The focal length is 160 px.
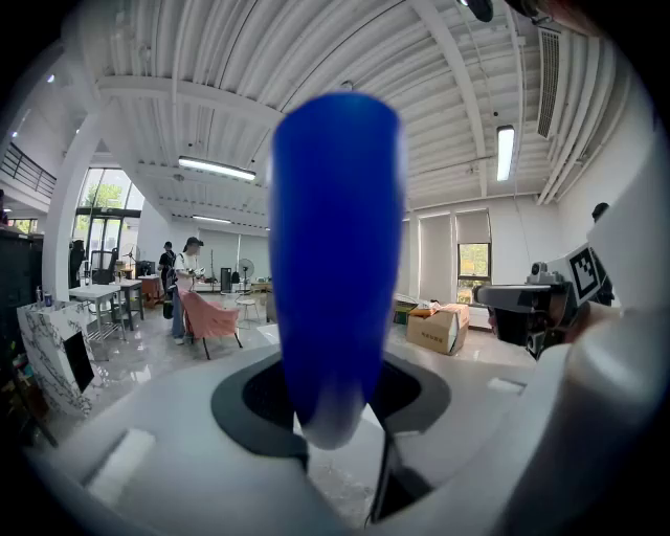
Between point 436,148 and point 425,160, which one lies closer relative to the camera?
point 436,148

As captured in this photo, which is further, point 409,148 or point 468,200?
point 468,200

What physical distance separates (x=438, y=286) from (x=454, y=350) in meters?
1.968

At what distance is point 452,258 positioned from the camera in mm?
3205

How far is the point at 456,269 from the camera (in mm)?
3134

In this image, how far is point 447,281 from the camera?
129.13 inches

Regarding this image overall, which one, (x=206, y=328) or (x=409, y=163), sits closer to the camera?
(x=206, y=328)

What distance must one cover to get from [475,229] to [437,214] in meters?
1.005

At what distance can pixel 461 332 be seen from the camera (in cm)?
179.5

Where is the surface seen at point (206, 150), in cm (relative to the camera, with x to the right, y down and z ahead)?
(-190.7, -176.7, 171.2)

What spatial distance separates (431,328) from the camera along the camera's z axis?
204.1cm

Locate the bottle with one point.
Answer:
(335, 241)

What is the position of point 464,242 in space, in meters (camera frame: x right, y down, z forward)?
(3.097, -0.531, 3.015)

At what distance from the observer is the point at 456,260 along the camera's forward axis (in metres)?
3.136

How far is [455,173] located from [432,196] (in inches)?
41.42

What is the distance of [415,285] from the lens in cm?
375.2

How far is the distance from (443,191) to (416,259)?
5.800 feet

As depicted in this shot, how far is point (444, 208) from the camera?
10.750 feet
